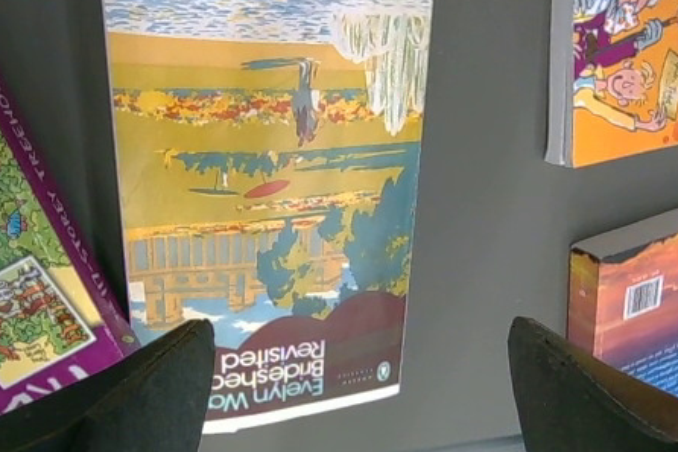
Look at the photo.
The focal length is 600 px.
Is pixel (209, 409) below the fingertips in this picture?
yes
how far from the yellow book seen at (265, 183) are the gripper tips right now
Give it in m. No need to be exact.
0.11 metres
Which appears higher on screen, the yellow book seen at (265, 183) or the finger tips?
the yellow book seen at (265, 183)
